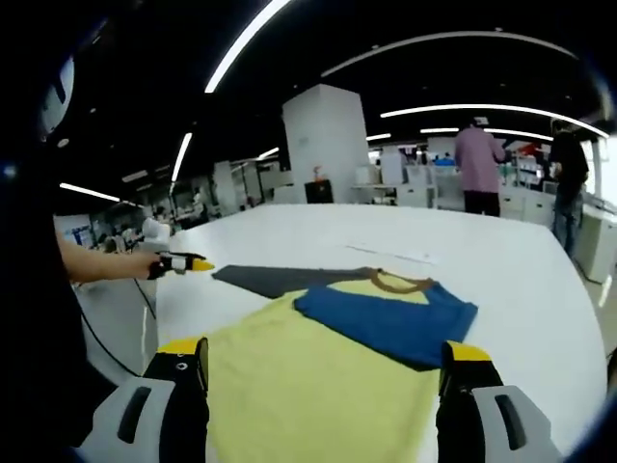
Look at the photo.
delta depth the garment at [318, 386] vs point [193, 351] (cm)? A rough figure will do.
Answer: 12 centimetres.
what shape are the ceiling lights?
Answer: They're long, thin strips.
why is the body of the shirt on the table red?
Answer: It's not red, it's yellow.
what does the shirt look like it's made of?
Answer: It looks like soft knit fabric, probably cotton.
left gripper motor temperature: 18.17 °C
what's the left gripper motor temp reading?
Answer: The left gripper motor reads 18.17 °C.
